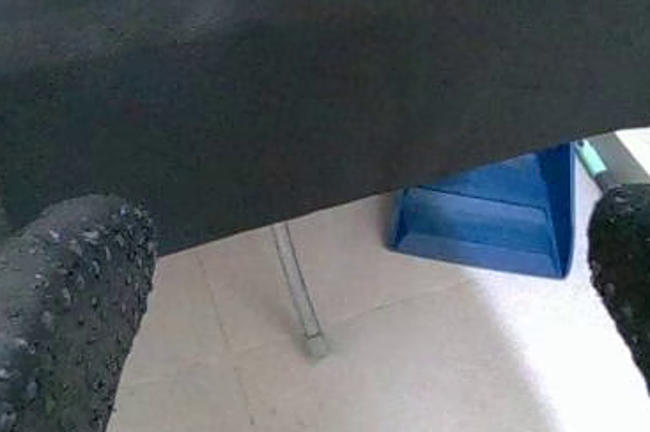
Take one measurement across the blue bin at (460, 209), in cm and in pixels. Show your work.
Actual span ≈ 22.1 cm
Endpoints: (396, 208), (573, 211)
Span in pixels = √((573 - 396)² + (211 - 208)²) = 177 px
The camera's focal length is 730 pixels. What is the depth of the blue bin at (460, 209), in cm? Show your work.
Depth = focal length · actual span / span in pixels = 730 · 22.1 / 177 = 91.1 cm
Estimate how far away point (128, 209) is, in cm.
9.4
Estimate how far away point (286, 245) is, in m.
0.813
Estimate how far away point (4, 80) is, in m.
0.214
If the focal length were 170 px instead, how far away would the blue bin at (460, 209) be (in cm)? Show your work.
Depth = focal length · actual span / span in pixels = 170 · 22.1 / 177 = 21.2 cm
